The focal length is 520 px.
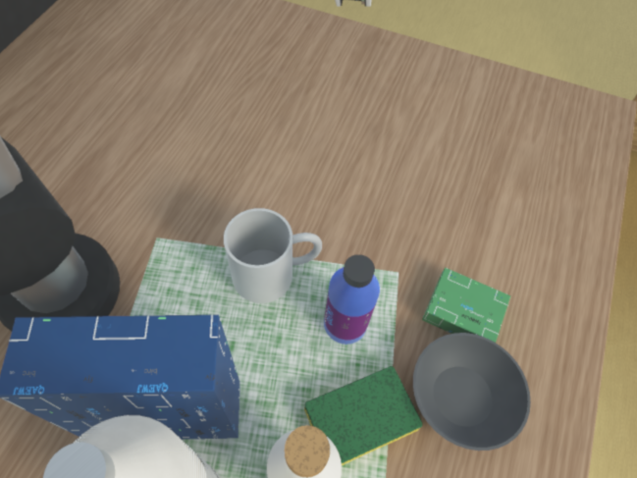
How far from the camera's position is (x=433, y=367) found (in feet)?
1.942

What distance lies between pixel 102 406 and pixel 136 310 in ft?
0.728

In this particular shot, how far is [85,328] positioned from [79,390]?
0.048m

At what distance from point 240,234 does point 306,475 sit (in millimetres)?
335

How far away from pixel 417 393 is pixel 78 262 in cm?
40.4

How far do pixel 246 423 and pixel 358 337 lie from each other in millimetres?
158

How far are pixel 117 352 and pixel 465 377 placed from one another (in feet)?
1.279

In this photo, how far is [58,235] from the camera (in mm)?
471

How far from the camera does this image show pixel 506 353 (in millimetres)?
579

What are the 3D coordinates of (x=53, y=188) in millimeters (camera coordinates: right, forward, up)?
(-369, 704, 70)

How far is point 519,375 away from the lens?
570mm

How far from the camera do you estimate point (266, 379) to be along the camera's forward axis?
58.6cm

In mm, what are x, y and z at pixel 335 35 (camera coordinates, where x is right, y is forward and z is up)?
(28, 891, 351)

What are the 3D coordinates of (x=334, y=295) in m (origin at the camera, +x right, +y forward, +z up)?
(0.016, 0.527, -0.058)

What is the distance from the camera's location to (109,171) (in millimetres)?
724

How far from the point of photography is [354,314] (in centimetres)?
53.2

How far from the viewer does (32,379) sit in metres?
0.373

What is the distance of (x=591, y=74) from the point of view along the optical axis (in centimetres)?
181.2
